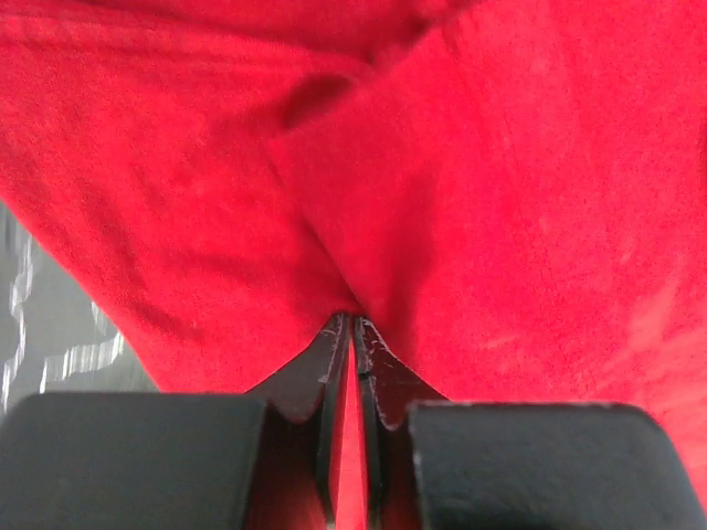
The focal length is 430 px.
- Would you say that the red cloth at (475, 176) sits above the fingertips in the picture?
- Yes
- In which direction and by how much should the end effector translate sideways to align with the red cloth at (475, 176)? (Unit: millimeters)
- Right: 37 millimeters
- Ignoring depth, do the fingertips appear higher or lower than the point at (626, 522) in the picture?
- Higher
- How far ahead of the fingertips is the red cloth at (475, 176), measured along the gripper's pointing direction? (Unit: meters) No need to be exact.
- About 0.02 meters
